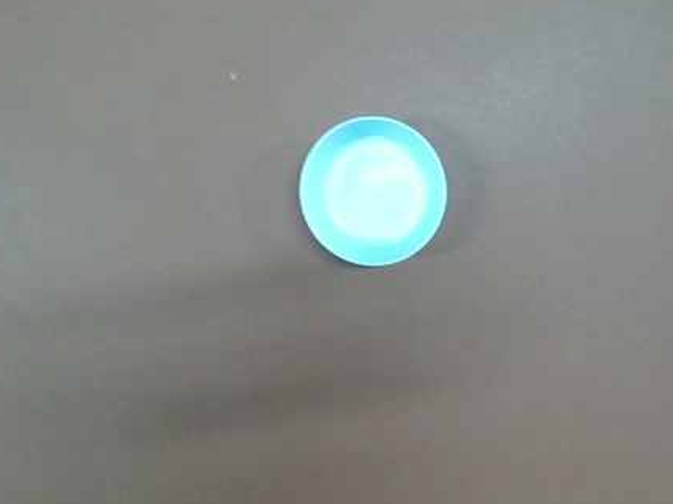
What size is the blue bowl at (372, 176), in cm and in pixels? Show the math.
Actual span: about 12.3 cm
Edges: (372, 117), (372, 266)
Span in pixels = 266 - 117 = 149 px
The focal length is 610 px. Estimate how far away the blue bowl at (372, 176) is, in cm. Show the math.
Distance = focal length * actual span / span in pixels = 610 * 12.3 / 149 = 50.4 cm
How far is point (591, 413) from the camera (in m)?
0.59
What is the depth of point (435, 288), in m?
0.56
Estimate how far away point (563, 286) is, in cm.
56.2
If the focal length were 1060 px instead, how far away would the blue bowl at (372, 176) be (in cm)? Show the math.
Distance = focal length * actual span / span in pixels = 1060 * 12.3 / 149 = 87.5 cm
